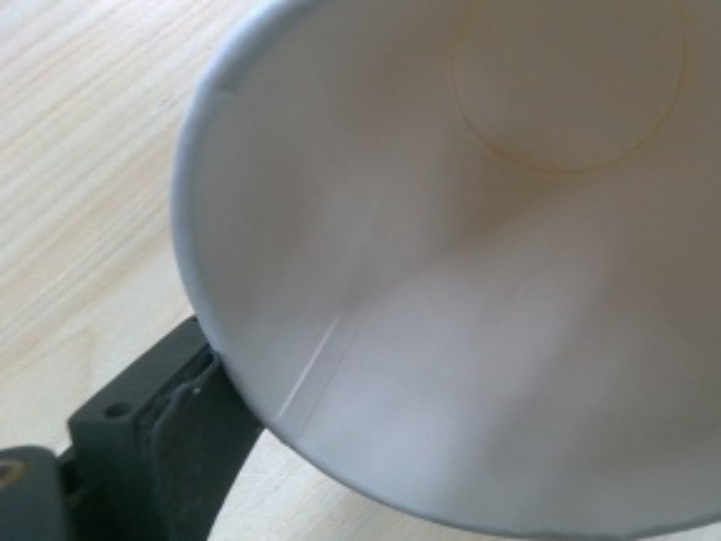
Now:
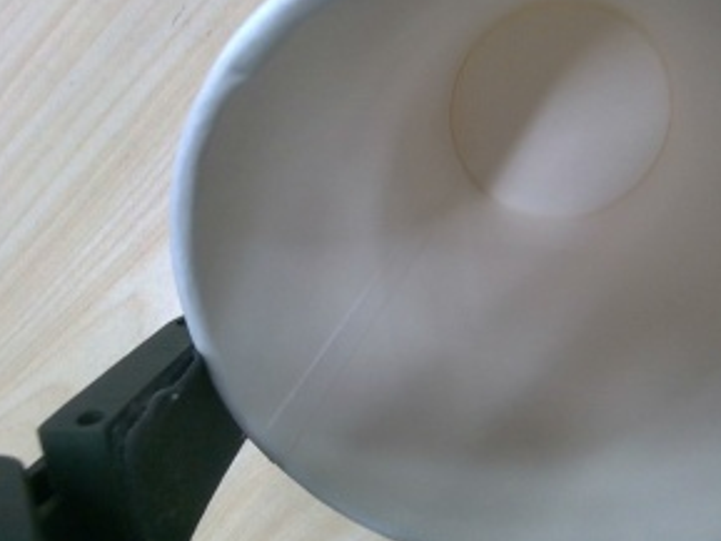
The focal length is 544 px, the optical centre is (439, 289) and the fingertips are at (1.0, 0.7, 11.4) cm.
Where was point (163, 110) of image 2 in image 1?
[143, 168]
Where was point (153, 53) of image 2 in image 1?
[140, 127]
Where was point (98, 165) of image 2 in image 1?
[72, 214]
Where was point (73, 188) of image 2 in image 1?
[44, 233]
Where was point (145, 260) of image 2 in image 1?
[105, 294]
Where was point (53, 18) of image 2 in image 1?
[56, 102]
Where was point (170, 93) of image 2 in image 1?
[151, 155]
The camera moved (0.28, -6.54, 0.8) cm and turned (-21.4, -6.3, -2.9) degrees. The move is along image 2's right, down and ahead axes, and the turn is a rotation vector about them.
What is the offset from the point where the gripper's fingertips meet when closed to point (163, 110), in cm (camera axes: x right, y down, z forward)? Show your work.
Same point in image 1: (143, 168)
Lens distortion: small
With the camera's turn undone = (143, 168) rotated by (21.4, 6.3, 2.9) degrees = (186, -79)
Disparity in y = -79 - 110 = -189 px
Pixels from centre = -79 - 289 = -368 px
Depth = (focal length * move down - pixels from centre * move ahead) / disparity = (544 * (-6.54) - (-368) * 0.8) / (-189) = (-3557.76 - (-294.4)) / (-189) = -3263.36 / (-189) = 17.3 cm
Right of the camera = (x - centre x) * depth / focal length = (163 - 439) * 17.3 / 544 = -8.8 cm
Down from the camera = (y - centre y) * depth / focal length = (110 - 289) * 17.3 / 544 = -5.7 cm
From the fingertips = (right, down, depth) - fingertips = (-8.8, -5.7, 17.3) - (1.0, 0.7, 11.4) = (-9.8, -6.4, 5.9) cm
Between the fingers? no
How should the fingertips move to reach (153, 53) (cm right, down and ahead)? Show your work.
Same point in image 1: (140, 127)
Lens distortion: small
With the camera's turn undone = (140, 127) rotated by (21.4, 6.3, 2.9) degrees = (176, -134)
Disparity in y = -134 - 53 = -187 px
Pixels from centre = -134 - 289 = -423 px
Depth = (focal length * move down - pixels from centre * move ahead) / disparity = (544 * (-6.54) - (-423) * 0.8) / (-187) = (-3557.76 - (-338.4)) / (-187) = -3219.36 / (-187) = 17.2 cm
Right of the camera: about -9.2 cm
Down from the camera: about -7.6 cm
From the fingertips = (right, down, depth) - fingertips = (-9.2, -7.6, 17.2) - (1.0, 0.7, 11.4) = (-10.2, -8.3, 5.8) cm
Between the fingers? no
